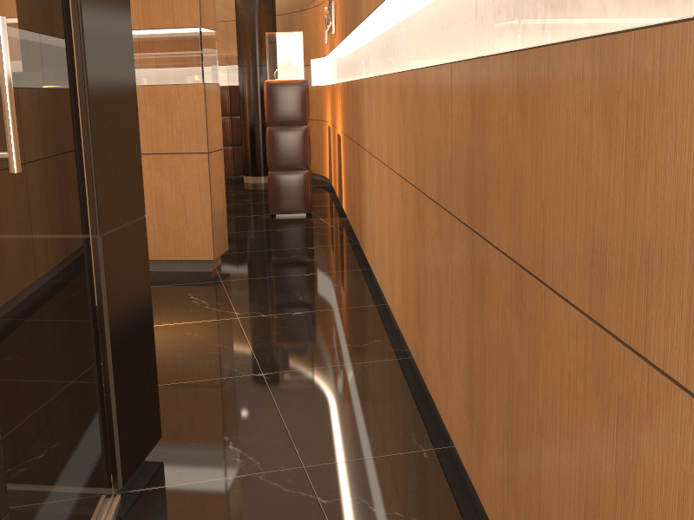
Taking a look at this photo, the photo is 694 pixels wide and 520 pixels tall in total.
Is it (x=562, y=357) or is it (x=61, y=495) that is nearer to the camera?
(x=562, y=357)

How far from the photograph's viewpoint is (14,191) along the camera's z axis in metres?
1.76

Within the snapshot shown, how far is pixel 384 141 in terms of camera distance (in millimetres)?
4473

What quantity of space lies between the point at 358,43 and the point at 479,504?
415 centimetres

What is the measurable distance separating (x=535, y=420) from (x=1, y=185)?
4.36 ft

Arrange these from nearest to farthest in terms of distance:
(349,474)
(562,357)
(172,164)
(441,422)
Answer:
1. (562,357)
2. (349,474)
3. (441,422)
4. (172,164)

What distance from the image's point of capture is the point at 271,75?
324 inches

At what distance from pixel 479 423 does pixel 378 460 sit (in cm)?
64

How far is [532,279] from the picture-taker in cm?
180

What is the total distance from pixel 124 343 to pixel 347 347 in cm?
174

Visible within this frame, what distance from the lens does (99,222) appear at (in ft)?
7.96

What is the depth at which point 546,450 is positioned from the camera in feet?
5.75

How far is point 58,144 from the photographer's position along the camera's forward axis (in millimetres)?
2108

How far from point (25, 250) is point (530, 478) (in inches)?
52.5

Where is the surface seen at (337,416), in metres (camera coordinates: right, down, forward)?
(-0.04, 0.67, 3.30)

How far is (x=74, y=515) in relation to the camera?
2.16m

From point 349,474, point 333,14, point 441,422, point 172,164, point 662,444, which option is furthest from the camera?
point 333,14

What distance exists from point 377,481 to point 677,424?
1.74 metres

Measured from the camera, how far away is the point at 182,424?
3.25m

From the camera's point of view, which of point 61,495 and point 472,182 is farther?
point 472,182

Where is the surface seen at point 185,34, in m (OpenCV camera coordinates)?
(-1.19, -1.66, 5.58)

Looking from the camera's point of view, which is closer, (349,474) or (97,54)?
(97,54)

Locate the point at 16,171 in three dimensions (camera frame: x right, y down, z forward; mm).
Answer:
(-689, -186, 1581)
